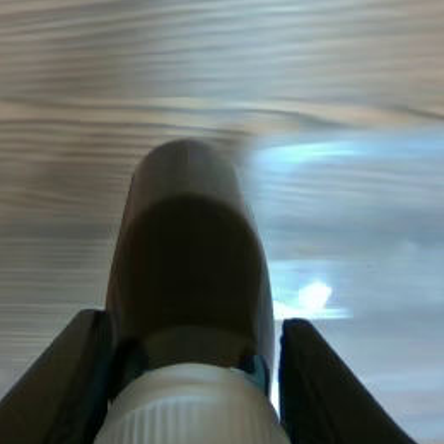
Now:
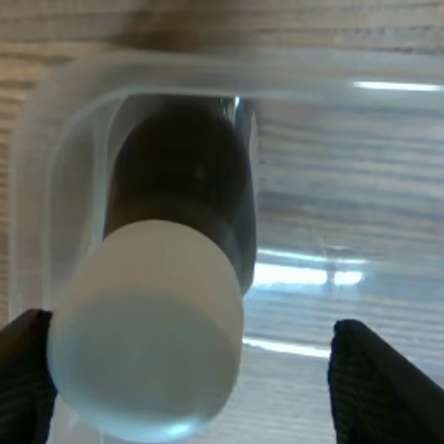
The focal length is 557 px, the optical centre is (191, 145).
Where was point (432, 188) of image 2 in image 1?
[375, 173]
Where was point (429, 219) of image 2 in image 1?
[374, 192]
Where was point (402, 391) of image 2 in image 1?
on the gripper
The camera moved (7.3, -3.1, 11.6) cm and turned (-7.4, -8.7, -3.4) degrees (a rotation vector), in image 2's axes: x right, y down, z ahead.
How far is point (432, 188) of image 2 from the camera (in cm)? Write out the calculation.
Same point in image 1: (375, 173)
Lens distortion: small
Without the rotation = (375, 173) rotated by (7.4, 8.7, 3.4) degrees = (475, 115)
Shift in y = 115 - 188 = -73 px
Pixels from centre = 115 - 145 = -30 px
Depth = (focal length * move down - pixels from centre * move ahead) / shift = (557 * (-3.1) - (-30) * 11.6) / (-73) = (-1726.7 - (-348)) / (-73) = -1378.7 / (-73) = 18.9 cm
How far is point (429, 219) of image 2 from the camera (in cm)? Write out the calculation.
Same point in image 1: (374, 192)
Lens distortion: small
Without the rotation = (374, 192) rotated by (7.4, 8.7, 3.4) degrees = (471, 135)
Shift in y = 135 - 219 = -84 px
Pixels from centre = 135 - 145 = -10 px
Depth = (focal length * move down - pixels from centre * move ahead) / shift = (557 * (-3.1) - (-10) * 11.6) / (-84) = (-1726.7 - (-116)) / (-84) = -1610.7 / (-84) = 19.2 cm
